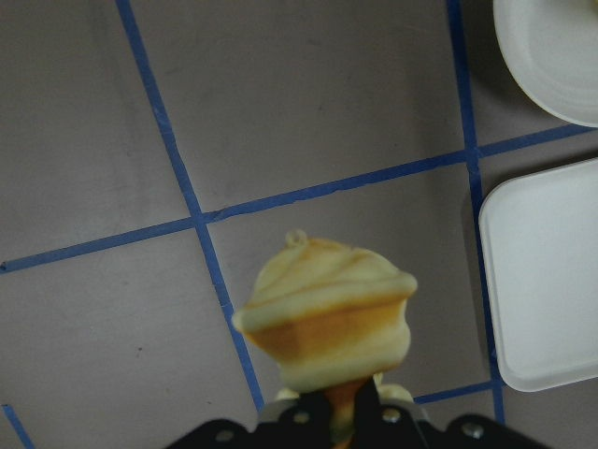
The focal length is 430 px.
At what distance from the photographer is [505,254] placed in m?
0.390

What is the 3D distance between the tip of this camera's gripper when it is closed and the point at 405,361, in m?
0.291

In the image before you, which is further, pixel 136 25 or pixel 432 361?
pixel 432 361

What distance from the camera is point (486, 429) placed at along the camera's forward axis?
0.104 metres

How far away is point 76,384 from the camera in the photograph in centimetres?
42.5

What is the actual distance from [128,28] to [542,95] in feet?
1.038

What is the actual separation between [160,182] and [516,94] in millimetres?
298

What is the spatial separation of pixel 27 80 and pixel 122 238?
0.465ft

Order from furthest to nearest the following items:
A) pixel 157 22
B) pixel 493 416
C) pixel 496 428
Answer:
pixel 493 416
pixel 157 22
pixel 496 428

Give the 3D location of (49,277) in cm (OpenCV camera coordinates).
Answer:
(-22.4, 4.7, 38.7)

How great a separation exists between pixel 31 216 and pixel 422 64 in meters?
0.346

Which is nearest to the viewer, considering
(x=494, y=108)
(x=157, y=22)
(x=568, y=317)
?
(x=157, y=22)

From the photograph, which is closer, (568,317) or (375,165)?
(375,165)

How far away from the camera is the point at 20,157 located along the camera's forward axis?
1.156 feet

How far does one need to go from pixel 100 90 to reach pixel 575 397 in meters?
0.534

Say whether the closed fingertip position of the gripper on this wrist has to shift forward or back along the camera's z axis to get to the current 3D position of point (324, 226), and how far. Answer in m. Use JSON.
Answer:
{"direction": "forward", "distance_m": 0.219}

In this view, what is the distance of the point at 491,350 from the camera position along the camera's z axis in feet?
1.394

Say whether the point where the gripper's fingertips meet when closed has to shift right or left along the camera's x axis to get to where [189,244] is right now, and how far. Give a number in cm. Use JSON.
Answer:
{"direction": "left", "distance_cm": 11.0}

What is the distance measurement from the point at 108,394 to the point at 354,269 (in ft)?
1.323

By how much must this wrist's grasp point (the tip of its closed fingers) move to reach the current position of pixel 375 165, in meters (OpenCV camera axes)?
(0.050, -0.107, 0.202)

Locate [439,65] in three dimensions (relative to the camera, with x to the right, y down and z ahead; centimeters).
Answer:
(10.8, -12.3, 33.8)

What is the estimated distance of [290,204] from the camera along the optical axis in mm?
371

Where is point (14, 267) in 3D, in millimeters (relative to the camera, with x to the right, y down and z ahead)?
(-253, 38, 383)

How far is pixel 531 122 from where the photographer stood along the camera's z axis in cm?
35.4

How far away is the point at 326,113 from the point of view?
0.348 m

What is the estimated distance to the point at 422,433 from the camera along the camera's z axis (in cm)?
10.9

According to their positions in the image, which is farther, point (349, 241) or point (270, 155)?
point (349, 241)
